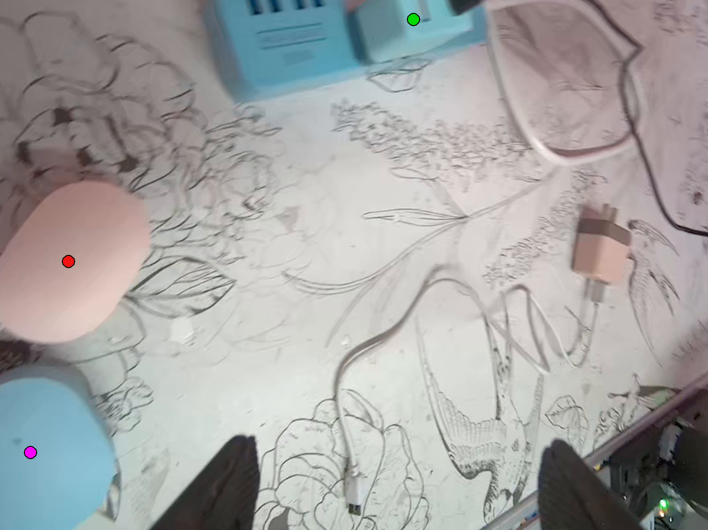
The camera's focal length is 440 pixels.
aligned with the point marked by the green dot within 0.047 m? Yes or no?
No.
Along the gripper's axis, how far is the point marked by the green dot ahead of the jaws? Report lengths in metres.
0.139 m.
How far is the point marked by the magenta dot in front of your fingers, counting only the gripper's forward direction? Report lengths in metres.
0.042 m.
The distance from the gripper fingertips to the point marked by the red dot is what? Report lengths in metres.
0.144 m.
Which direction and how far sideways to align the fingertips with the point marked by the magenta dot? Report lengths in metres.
Left: 0.132 m.
